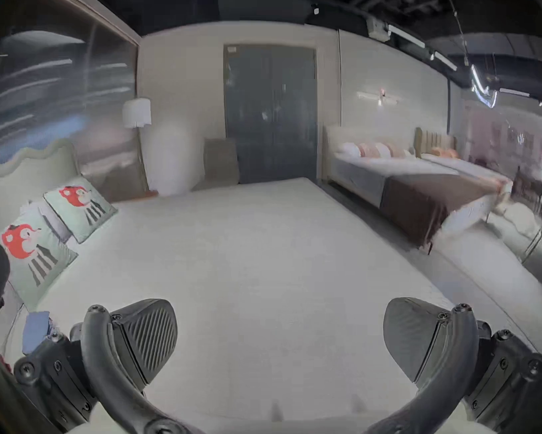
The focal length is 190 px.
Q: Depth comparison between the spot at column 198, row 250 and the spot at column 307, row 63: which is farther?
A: spot at column 307, row 63
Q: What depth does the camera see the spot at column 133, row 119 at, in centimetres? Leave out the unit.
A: 158
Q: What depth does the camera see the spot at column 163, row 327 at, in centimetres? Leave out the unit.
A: 7
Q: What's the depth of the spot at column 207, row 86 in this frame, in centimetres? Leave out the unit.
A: 220
